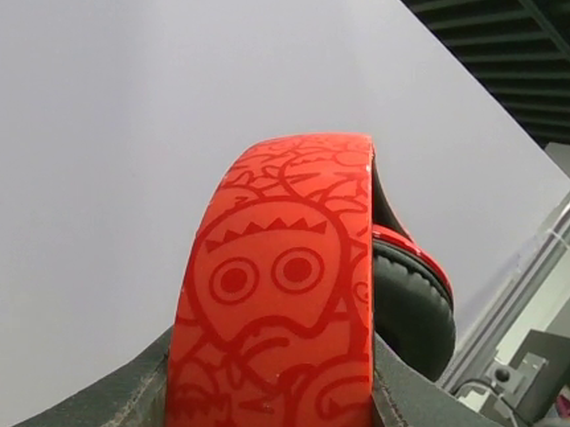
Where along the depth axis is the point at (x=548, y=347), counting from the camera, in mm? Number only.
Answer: 920
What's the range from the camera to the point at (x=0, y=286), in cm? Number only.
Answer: 73.6
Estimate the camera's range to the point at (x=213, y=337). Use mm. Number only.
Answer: 103
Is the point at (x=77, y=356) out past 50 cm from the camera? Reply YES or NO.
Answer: YES
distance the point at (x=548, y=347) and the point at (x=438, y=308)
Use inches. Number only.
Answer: 34.1
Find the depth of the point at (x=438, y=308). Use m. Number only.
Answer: 0.171
